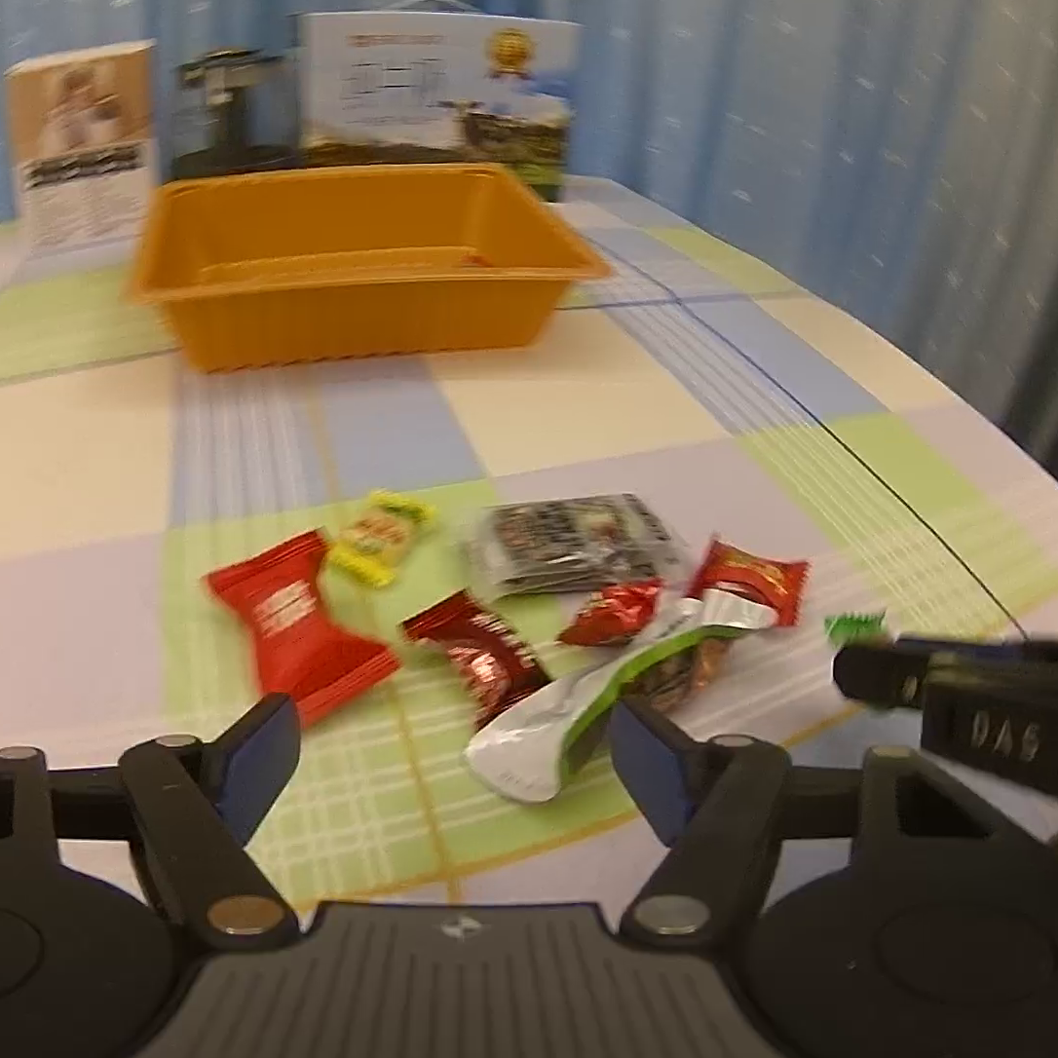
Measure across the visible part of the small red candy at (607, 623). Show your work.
Real span ~ 3.4 cm
Endpoints: (586, 647), (647, 580)
Span in the image = sqrt((647 - 586)**2 + (647 - 580)**2) = 91 px
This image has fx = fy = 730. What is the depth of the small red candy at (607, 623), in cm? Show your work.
Distance = focal length * real span / span in the image = 730 * 3.4 / 91 = 27.3 cm
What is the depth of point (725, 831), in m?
0.07
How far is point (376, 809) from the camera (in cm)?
21.1
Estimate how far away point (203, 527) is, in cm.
30.4
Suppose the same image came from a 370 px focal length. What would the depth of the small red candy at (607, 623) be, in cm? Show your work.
Distance = focal length * real span / span in the image = 370 * 3.4 / 91 = 13.8 cm
